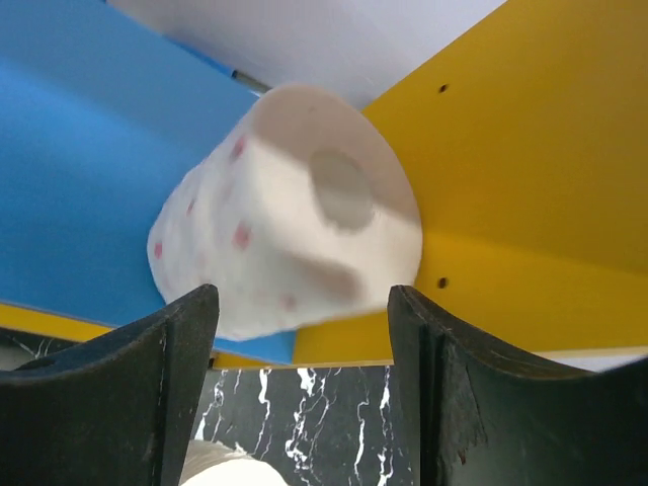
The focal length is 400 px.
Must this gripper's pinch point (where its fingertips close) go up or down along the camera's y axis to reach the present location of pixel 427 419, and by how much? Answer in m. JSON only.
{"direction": "down", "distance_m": 0.026}

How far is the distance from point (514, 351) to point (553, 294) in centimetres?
8.2

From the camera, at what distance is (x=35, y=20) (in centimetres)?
22.9

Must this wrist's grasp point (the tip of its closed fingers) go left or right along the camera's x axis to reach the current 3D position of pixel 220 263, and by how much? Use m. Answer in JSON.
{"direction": "left", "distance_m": 0.038}

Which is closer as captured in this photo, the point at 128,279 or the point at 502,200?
the point at 502,200

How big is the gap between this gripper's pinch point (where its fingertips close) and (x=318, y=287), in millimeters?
16

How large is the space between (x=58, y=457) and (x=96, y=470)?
0.013m

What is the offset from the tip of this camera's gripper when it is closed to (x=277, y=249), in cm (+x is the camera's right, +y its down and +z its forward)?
(-1.0, -1.6, 0.6)

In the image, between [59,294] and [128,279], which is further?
[128,279]

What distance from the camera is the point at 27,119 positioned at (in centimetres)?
21.4

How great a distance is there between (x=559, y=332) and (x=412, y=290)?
2.36 inches

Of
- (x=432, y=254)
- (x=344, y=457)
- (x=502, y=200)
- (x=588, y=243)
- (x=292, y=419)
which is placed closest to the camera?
(x=588, y=243)

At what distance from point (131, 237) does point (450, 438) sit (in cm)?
20.8

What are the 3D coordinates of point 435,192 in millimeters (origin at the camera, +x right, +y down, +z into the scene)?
(60, -29, 215)

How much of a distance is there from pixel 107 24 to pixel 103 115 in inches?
2.63

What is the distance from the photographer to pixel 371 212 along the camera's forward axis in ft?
0.620

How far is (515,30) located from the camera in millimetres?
208

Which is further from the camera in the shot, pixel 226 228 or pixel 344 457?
pixel 344 457

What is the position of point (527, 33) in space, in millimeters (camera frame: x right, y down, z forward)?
(103, -109, 201)

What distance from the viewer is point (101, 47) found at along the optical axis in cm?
24.9

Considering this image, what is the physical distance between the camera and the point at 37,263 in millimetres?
201

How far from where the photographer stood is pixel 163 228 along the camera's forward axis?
0.214 metres

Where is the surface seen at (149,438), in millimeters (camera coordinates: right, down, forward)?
(-39, 43, 88)

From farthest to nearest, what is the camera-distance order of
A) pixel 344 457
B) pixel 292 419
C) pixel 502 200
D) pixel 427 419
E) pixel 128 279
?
pixel 344 457, pixel 292 419, pixel 128 279, pixel 502 200, pixel 427 419

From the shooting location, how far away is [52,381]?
0.058 m

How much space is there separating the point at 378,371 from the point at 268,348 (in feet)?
0.922

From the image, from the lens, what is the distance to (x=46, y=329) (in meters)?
0.302
